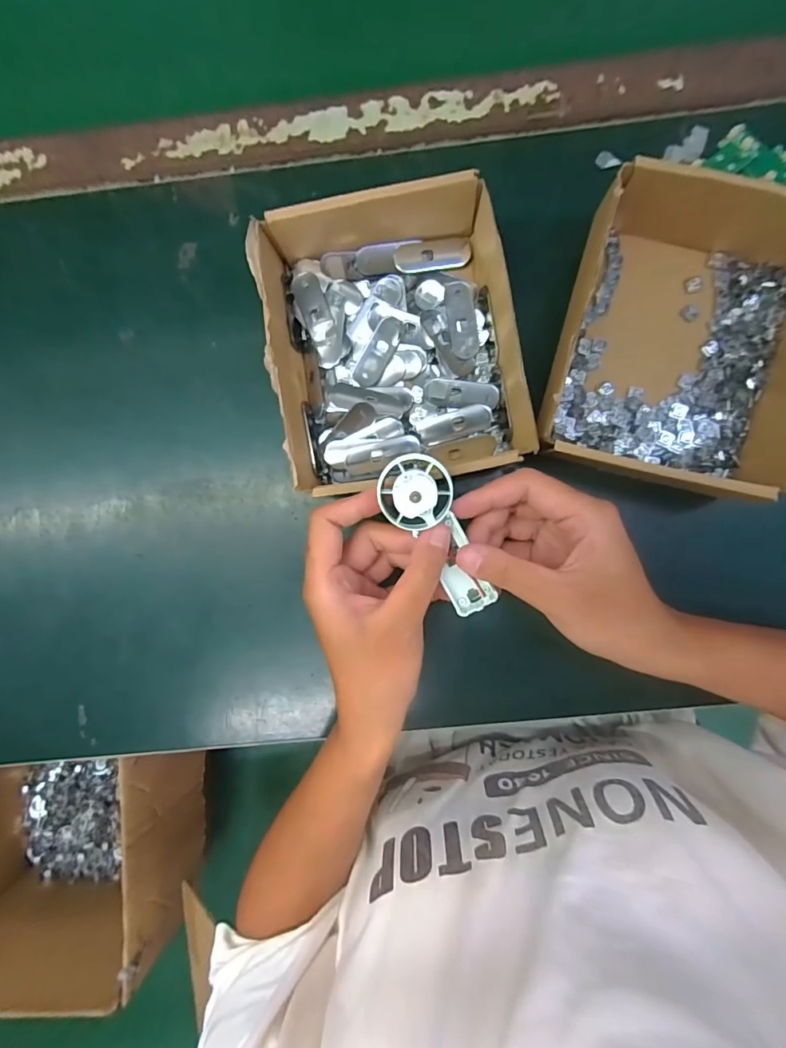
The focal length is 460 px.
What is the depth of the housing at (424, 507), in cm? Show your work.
Endpoints: (400, 456), (466, 617)
True span: about 9.3 cm
Span in pixels = sqrt((466 - 400)^2 + (617 - 456)^2) = 174 px
Depth = focal length * true span / span in pixels = 460 * 9.3 / 174 = 24.6 cm
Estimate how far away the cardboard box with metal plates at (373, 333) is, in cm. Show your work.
Endpoints: (408, 181), (461, 475)
True span: about 18.9 cm
Span in pixels = sqrt((461 - 408)^2 + (475 - 181)^2) = 299 px
Depth = focal length * true span / span in pixels = 460 * 18.9 / 299 = 29.1 cm
